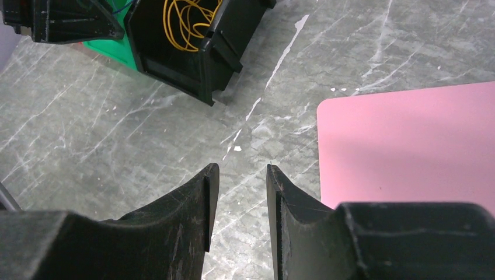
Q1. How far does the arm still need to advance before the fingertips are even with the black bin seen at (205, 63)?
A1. I'd say 129 millimeters.

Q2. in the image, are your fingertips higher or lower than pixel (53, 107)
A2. In the image, the fingertips appear lower than pixel (53, 107).

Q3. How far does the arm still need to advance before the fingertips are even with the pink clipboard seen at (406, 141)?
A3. I'd say 67 millimeters.

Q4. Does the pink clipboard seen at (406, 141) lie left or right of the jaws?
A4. That's right.

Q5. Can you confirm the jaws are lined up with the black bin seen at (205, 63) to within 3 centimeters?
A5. no

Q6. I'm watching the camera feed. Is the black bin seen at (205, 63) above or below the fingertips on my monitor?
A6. The black bin seen at (205, 63) appears above the fingertips in the photo.

